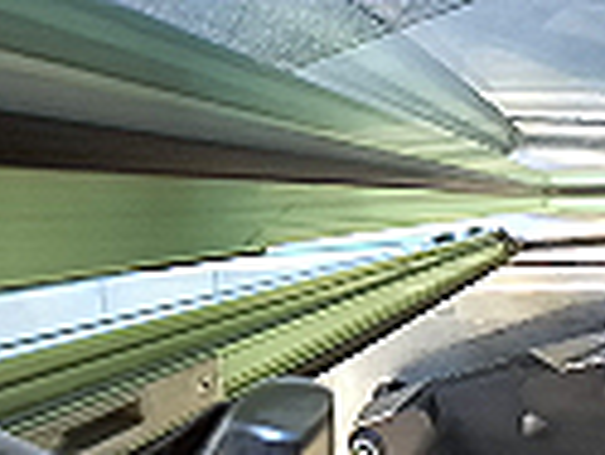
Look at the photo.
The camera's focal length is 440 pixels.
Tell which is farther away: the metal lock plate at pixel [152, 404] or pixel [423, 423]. pixel [423, 423]
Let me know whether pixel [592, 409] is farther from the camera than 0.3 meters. Yes.
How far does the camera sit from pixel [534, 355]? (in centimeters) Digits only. 72
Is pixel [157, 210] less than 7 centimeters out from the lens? No.
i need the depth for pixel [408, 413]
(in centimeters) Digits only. 82
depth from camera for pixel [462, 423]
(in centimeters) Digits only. 78
